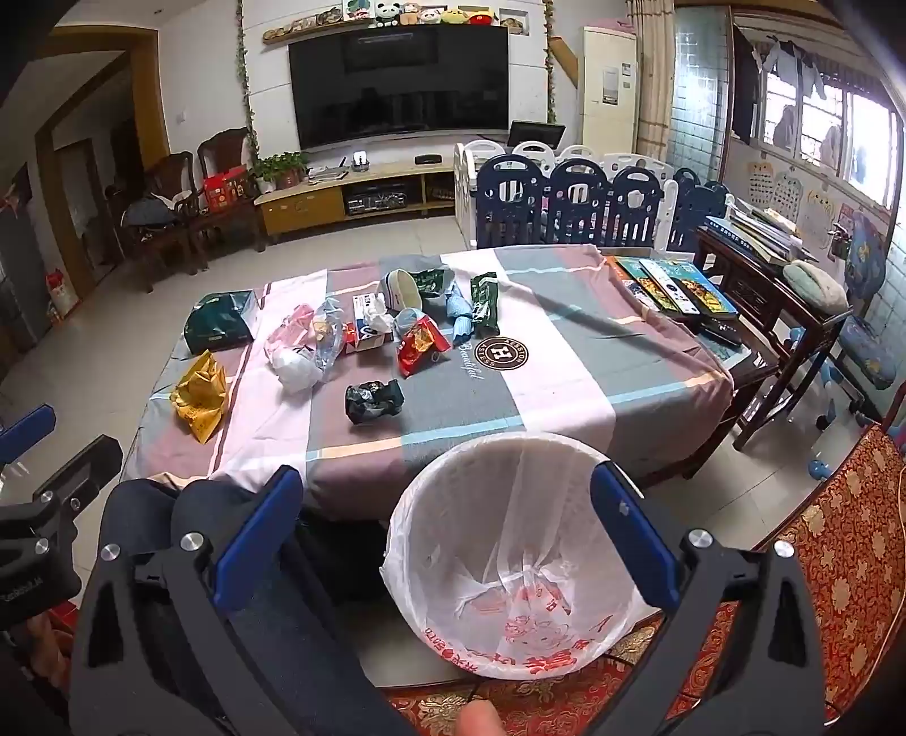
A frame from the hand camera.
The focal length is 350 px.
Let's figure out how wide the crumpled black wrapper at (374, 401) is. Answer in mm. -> Approximately 49 millimeters.
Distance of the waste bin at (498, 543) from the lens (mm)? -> Approximately 463 millimeters.
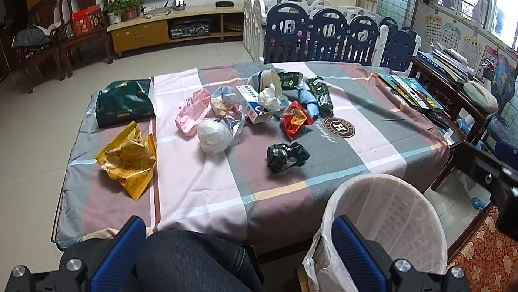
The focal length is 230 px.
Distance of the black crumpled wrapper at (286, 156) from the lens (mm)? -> Approximately 391 millimeters.
